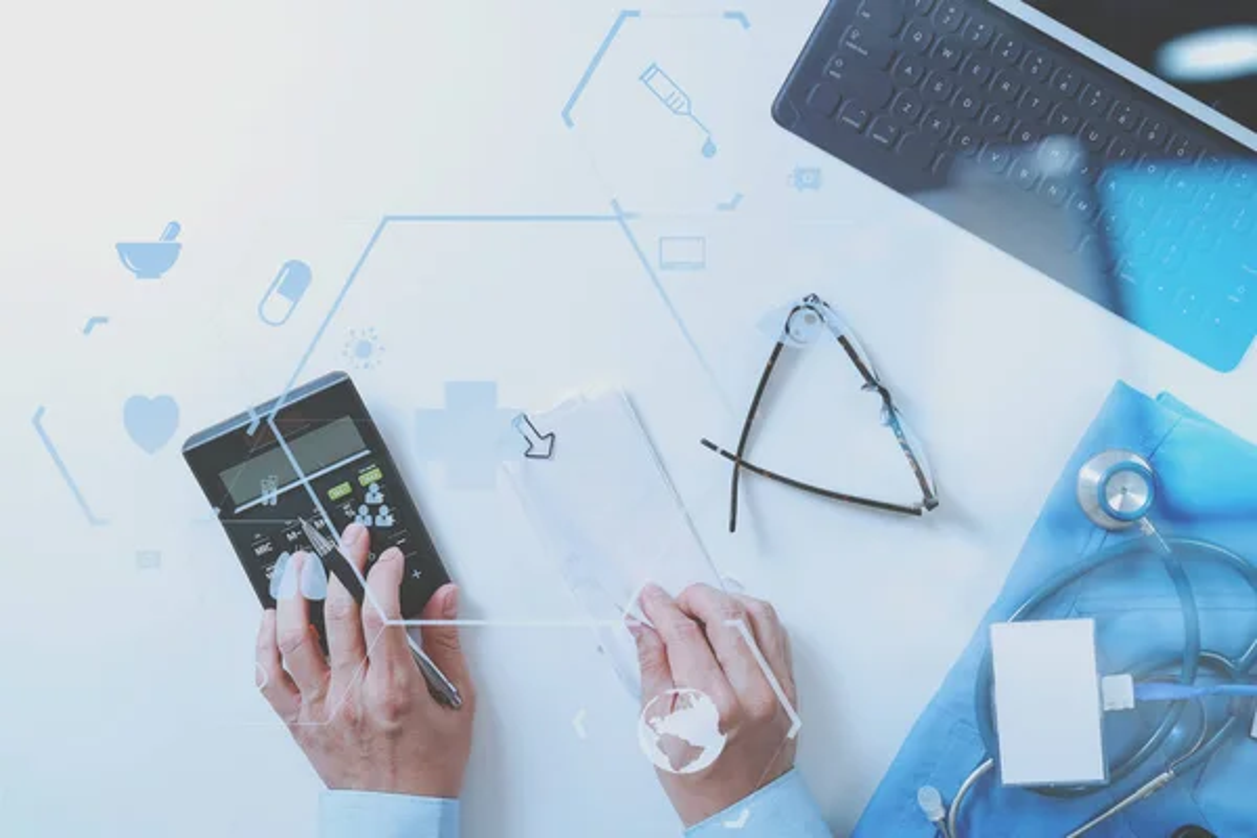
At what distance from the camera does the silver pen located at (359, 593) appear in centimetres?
96.5
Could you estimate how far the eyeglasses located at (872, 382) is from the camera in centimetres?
97.5
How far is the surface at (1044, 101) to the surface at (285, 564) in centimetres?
49.9
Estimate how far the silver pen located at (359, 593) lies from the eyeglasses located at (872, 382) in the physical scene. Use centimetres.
31.0
